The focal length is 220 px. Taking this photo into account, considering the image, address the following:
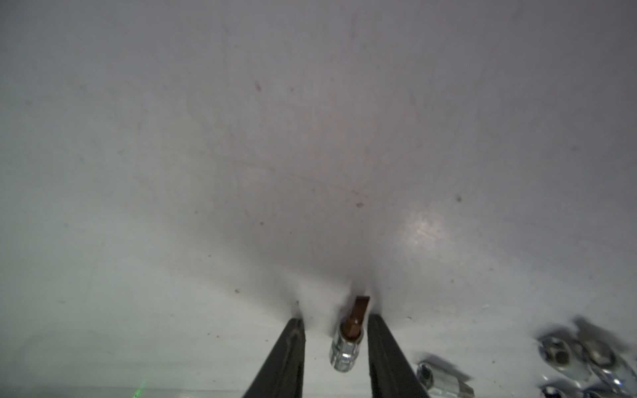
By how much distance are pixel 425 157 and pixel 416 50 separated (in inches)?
0.90

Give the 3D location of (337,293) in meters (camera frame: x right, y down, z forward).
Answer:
(0.006, 0.035, 0.086)

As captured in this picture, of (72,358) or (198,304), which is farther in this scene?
(72,358)

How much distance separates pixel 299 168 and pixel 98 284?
0.326 ft

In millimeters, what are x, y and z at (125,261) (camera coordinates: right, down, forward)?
(-74, 22, 83)

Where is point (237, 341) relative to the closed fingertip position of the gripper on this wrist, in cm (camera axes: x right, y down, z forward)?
(-4.2, 1.5, 1.3)

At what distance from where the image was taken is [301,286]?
0.280 feet

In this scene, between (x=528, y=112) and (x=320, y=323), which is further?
(x=320, y=323)

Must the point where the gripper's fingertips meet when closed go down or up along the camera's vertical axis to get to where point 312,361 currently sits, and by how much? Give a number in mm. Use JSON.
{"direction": "down", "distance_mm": 29}

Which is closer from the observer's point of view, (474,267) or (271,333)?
(474,267)

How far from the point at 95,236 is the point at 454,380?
0.16m

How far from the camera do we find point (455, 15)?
0.04 metres

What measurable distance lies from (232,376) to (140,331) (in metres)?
0.06

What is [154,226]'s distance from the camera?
0.07 m

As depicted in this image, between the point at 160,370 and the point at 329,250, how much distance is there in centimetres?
13.7

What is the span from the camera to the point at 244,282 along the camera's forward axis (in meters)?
0.09

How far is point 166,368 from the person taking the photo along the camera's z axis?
0.13m

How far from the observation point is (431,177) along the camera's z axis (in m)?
0.06

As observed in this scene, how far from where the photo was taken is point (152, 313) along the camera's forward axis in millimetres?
100

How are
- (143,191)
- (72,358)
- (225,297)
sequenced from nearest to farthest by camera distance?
(143,191) → (225,297) → (72,358)

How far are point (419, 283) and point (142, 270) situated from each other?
10.4 centimetres

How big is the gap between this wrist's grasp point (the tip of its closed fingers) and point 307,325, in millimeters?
8

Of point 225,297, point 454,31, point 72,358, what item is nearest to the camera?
point 454,31

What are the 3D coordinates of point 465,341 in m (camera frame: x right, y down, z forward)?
(0.063, 0.059, 0.098)

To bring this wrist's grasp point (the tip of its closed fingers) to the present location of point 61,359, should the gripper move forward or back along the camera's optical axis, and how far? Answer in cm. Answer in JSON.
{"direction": "forward", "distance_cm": 3.3}

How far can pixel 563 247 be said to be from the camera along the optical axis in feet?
0.23

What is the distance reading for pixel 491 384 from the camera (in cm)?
11.7
